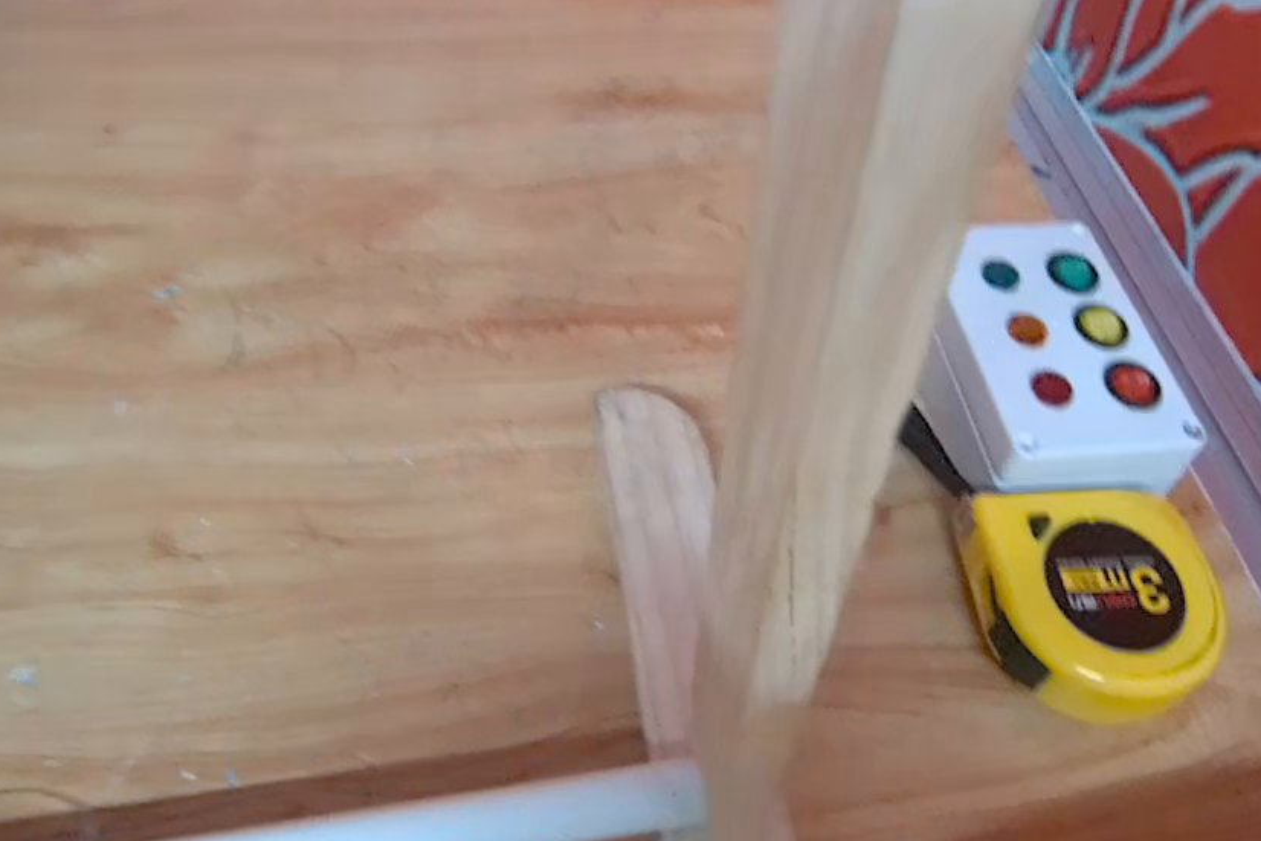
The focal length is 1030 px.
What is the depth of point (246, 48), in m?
0.407
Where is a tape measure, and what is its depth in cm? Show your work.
Pixel: (1098, 602)
Edge pixels: (980, 625), (1211, 572)
Apparent span = √((1211 - 980)² + (625 - 572)²) = 237 px
True span ≈ 6.0 cm
Depth = focal length × true span / apparent span = 1030 × 6.0 / 237 = 26.1 cm
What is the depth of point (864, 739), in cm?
25.6
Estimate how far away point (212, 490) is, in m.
0.287
